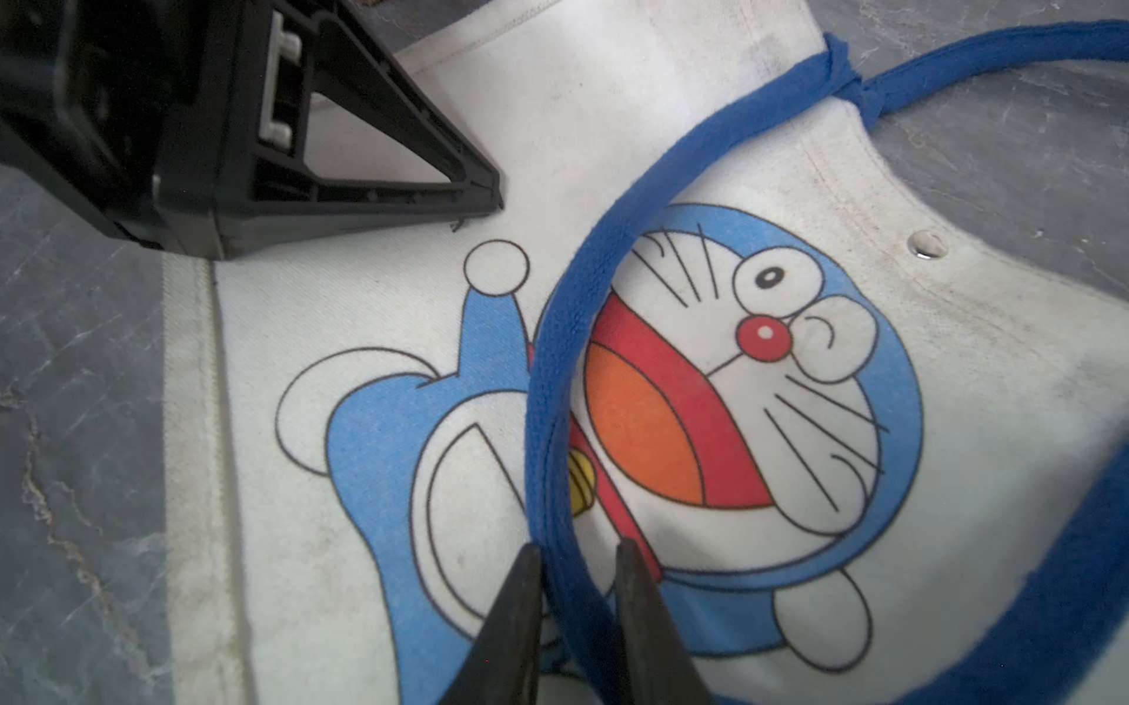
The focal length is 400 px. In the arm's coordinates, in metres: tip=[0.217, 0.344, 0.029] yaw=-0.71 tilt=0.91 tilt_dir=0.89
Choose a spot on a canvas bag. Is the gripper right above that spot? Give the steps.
Canvas bag: pixel (358, 316)
Going straight down, the gripper lands at: (576, 568)
Gap right in the image ≈ -0.072 m
Gap up in the image ≈ 0.067 m
Image right, in the arm's axes = (cos(yaw), sin(yaw)) = (cos(-0.71), sin(-0.71)) = (0.758, -0.652)
Image up, in the arm's axes = (-sin(yaw), cos(yaw)) = (0.652, 0.758)
Move = gap right × image right + gap up × image up = -0.072 × (0.758, -0.652) + 0.067 × (0.652, 0.758) = (-0.011, 0.098) m
Goal = tip + move = (0.217, 0.344) + (-0.011, 0.098) = (0.206, 0.442) m
Distance to move = √((-0.011)² + 0.098²) = 0.099 m
Lined up (within 0.02 m)? 0.099 ≥ 0.02, so no
